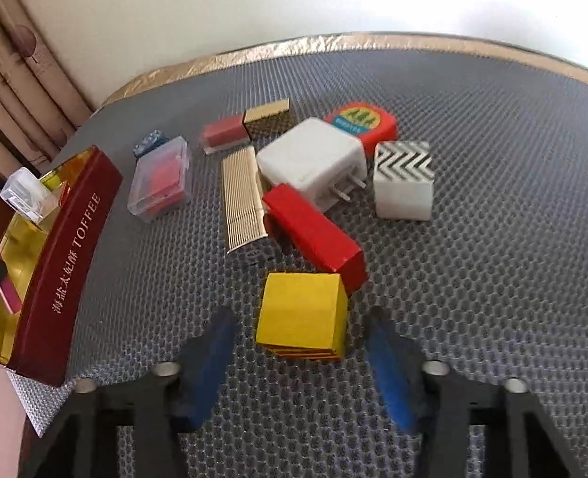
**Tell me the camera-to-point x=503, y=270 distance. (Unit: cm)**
12.4 cm.

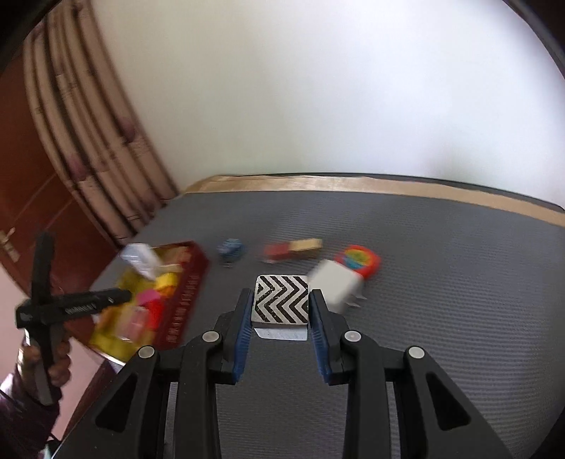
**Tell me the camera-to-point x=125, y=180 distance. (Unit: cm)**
76.9 cm.

